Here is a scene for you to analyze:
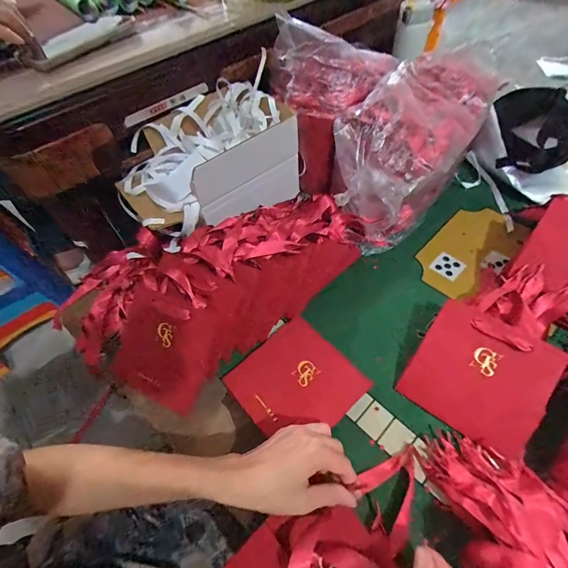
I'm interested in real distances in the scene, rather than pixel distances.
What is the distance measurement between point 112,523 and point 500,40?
2.86m

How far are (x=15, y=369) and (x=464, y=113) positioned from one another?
131.4 cm

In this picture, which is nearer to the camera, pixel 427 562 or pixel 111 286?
pixel 427 562

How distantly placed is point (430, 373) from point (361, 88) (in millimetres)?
441

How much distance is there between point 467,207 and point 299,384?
1.468 feet

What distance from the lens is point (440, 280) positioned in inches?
20.40

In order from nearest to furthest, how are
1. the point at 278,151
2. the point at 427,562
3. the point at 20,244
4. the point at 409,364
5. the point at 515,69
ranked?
the point at 427,562 → the point at 409,364 → the point at 278,151 → the point at 20,244 → the point at 515,69

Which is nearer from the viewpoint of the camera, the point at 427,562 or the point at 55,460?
the point at 427,562

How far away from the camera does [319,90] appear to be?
0.52 meters

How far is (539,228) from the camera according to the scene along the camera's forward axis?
456mm

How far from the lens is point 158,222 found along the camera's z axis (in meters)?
0.46

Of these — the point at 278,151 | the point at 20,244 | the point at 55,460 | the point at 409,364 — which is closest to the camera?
the point at 55,460

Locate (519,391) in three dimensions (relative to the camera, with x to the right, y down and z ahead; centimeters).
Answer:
(26.8, 12.3, 37.1)

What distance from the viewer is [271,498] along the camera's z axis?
0.966ft

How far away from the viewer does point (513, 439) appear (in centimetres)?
35.9

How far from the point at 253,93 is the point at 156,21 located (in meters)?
0.19

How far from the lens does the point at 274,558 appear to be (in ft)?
1.07

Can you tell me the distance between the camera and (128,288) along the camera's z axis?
51.0 cm

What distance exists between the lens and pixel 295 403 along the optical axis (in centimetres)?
41.0

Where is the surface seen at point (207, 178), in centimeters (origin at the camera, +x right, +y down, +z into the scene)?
(-10.7, -14.8, 45.7)

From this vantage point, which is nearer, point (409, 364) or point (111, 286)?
point (409, 364)

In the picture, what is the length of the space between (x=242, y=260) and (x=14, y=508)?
334 millimetres

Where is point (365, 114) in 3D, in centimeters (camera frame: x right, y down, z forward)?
(11.9, -24.8, 47.7)
